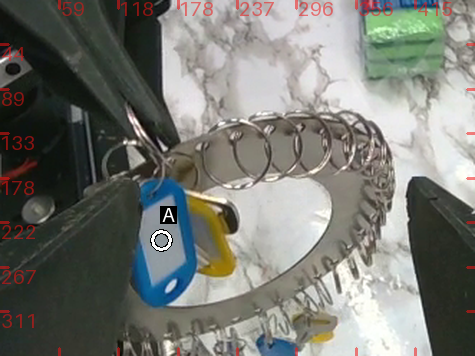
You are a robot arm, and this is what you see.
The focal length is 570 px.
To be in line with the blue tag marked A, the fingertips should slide 3.3 centimeters left.
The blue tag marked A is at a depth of 16.5 centimeters.
